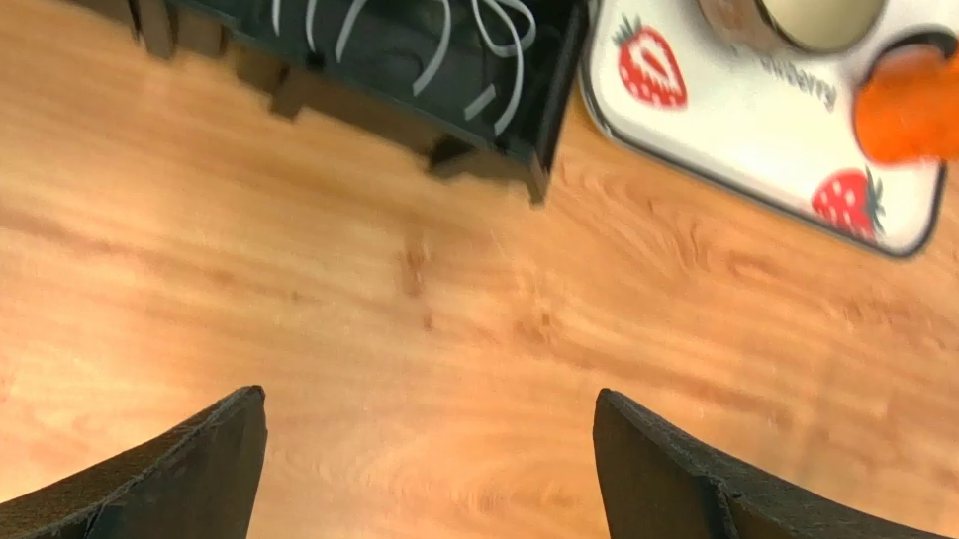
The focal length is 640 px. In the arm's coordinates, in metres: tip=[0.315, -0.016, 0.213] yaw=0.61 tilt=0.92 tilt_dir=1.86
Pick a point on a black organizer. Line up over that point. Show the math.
Black organizer: at (192, 3)
Where the gripper would land: (283, 352)
Gap right in the picture ≈ -0.049 m
Gap up in the picture ≈ 0.133 m
Picture right, in the arm's axes = (cos(yaw), sin(yaw)) = (cos(0.61), sin(0.61)) = (0.820, 0.573)
Picture up, in the arm's axes = (-sin(yaw), cos(yaw)) = (-0.573, 0.820)
Move = gap right × picture right + gap up × picture up = -0.049 × (0.820, 0.573) + 0.133 × (-0.573, 0.820) = (-0.116, 0.081) m
Goal = tip + move = (0.315, -0.016) + (-0.116, 0.081) = (0.199, 0.065) m
Distance to move = √((-0.116)² + 0.081²) = 0.141 m
Lined up before the move (within 0.02 m)? 0.141 ≥ 0.02, so no
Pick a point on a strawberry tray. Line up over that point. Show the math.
Strawberry tray: at (737, 115)
Where the gripper would land: (283, 352)
Gap right in the picture ≈ 0.308 m
Gap up in the picture ≈ 0.161 m
Picture right, in the arm's axes = (cos(yaw), sin(yaw)) = (cos(0.61), sin(0.61)) = (0.820, 0.573)
Picture up, in the arm's axes = (-sin(yaw), cos(yaw)) = (-0.573, 0.820)
Move = gap right × picture right + gap up × picture up = 0.308 × (0.820, 0.573) + 0.161 × (-0.573, 0.820) = (0.160, 0.309) m
Goal = tip + move = (0.315, -0.016) + (0.160, 0.309) = (0.475, 0.293) m
Distance to move = √(0.160² + 0.309²) = 0.348 m
Lined up before the move (within 0.02 m)? 0.348 ≥ 0.02, so no
